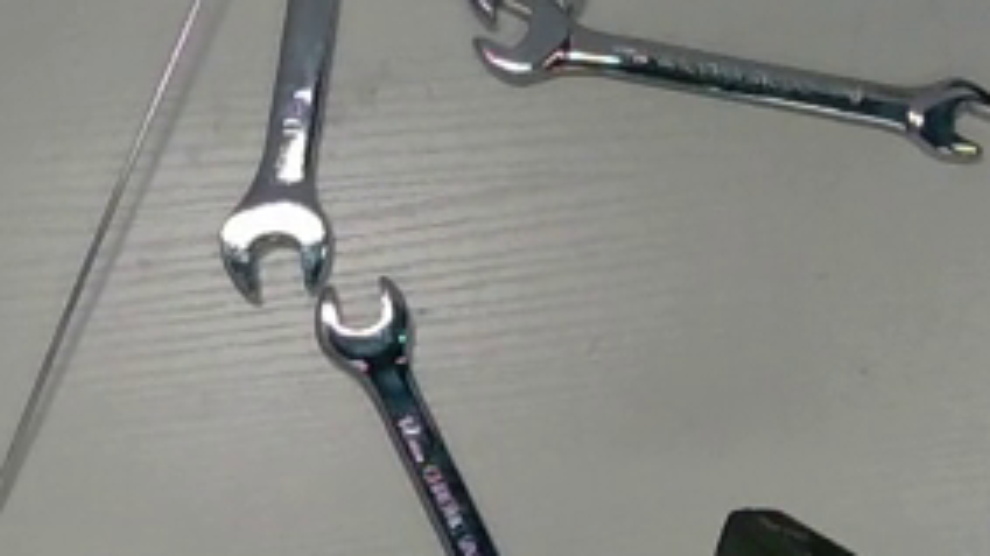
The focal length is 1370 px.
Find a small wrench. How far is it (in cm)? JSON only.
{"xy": [557, 43], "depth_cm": 36.3}
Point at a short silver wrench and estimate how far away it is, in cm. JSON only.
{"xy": [278, 215], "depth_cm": 36.3}
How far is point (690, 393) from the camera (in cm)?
34.4
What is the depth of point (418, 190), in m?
0.361
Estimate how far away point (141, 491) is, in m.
0.355
